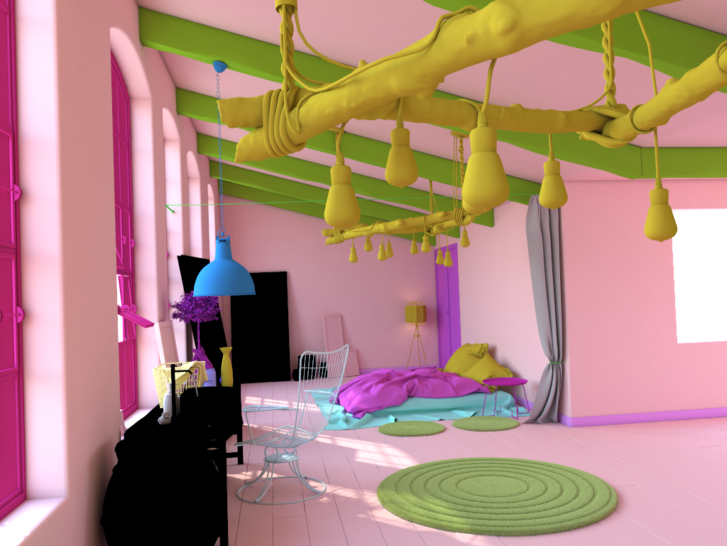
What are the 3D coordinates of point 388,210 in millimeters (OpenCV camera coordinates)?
(459, -1264, 11468)

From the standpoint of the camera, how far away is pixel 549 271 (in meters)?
7.55

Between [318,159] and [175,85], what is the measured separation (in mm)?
2548

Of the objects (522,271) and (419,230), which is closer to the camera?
(419,230)

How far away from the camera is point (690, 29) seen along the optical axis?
3.73m

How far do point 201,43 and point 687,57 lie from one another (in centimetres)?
372

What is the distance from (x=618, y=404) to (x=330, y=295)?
6.83 metres

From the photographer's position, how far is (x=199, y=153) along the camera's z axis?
935cm

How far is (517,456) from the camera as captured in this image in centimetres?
625

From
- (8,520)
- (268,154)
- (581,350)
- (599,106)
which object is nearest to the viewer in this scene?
(268,154)

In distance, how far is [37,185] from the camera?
3.15m

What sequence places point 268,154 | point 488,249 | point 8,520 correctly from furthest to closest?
point 488,249 > point 8,520 > point 268,154

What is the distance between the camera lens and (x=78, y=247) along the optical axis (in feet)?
11.2

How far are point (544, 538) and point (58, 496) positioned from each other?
2978mm

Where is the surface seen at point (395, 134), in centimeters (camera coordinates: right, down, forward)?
(10, -44, 188)

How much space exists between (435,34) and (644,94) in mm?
4045

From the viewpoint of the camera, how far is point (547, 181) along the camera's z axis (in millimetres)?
2290

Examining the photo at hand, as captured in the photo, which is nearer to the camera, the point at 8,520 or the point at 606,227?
the point at 8,520

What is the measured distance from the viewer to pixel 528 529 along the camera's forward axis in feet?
13.9

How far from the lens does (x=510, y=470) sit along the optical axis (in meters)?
5.56

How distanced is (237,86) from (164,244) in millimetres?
1918

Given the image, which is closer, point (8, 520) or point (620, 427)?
point (8, 520)

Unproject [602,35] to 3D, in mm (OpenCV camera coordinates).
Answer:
(1384, -1418, 3648)
